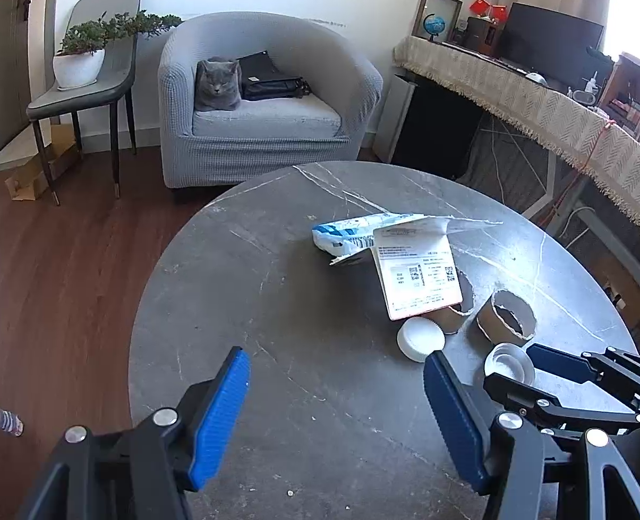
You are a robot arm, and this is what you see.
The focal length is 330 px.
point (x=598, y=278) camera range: 0.873 m.
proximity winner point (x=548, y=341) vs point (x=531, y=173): Point (x=548, y=341).
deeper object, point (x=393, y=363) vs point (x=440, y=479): Point (x=393, y=363).
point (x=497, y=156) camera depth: 1.448 m.
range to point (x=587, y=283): 0.306 m.
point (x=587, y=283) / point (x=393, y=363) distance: 0.312 m.
